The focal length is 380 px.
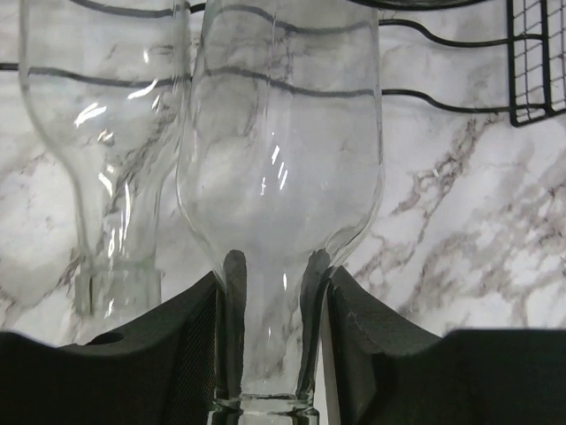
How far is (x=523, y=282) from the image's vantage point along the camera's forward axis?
24.1cm

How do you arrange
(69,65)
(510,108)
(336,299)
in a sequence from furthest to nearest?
(510,108) > (69,65) > (336,299)

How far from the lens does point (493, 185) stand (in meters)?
0.238

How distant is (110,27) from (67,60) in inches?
1.05

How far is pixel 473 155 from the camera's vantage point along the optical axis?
0.774 feet

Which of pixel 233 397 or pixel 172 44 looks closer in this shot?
pixel 233 397

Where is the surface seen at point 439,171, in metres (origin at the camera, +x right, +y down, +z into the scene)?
(0.096, -0.025, 0.231)

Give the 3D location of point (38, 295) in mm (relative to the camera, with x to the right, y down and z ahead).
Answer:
(-118, 40, 187)

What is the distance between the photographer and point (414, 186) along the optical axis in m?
0.228

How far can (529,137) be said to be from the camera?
24.5 cm

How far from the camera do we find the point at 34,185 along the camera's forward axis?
7.39 inches

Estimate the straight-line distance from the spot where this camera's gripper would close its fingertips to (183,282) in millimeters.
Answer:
73

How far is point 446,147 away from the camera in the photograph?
0.232 m

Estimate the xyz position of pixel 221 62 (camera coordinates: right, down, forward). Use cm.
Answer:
(-3.2, -7.7, 20.0)

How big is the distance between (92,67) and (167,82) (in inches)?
1.42

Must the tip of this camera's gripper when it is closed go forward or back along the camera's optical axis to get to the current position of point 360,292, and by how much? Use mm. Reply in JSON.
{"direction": "back", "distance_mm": 46}

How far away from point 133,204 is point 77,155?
35 mm

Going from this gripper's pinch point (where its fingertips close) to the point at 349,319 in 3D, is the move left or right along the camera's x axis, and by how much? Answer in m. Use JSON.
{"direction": "right", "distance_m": 0.017}

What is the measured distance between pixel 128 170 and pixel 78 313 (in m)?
0.075

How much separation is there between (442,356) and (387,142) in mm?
204

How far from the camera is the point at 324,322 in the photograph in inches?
4.30

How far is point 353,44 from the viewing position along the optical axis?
218 mm

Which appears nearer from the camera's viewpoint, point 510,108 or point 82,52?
point 82,52

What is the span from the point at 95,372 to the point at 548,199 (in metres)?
0.285

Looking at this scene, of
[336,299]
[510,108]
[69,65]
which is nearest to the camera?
[336,299]

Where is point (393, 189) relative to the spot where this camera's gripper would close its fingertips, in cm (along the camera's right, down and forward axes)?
(6.7, -3.4, 7.6)

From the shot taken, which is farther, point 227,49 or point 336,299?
point 227,49
